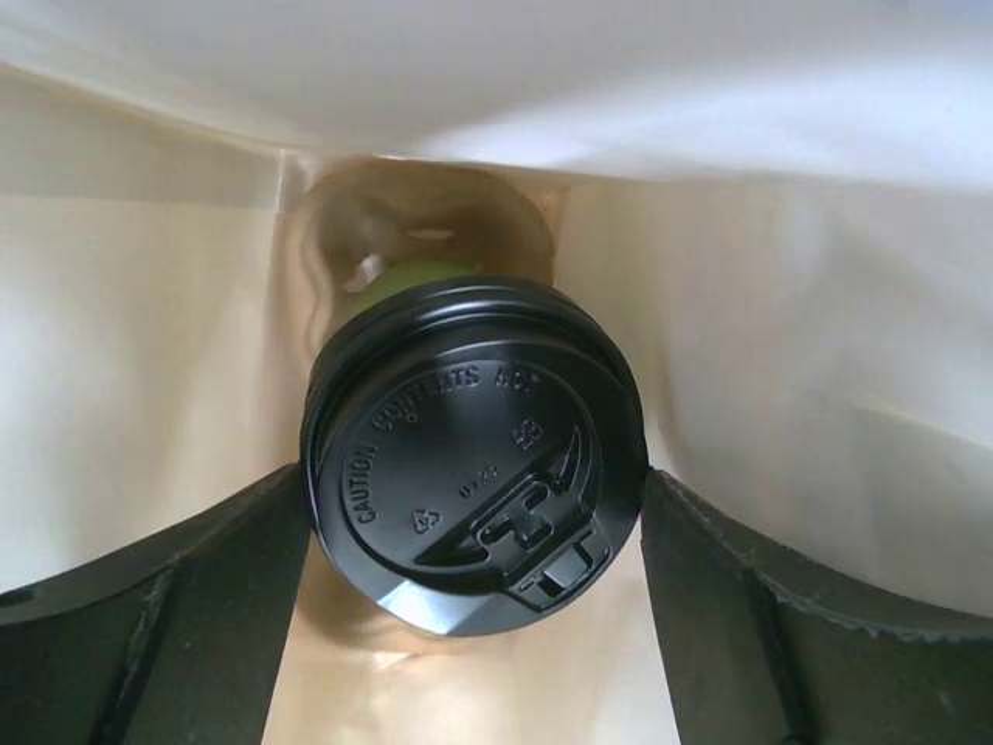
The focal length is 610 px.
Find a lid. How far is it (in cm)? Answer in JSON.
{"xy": [474, 443], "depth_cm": 13.8}
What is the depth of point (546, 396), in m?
0.138
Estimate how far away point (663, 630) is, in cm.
11.7
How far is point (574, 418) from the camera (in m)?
0.141
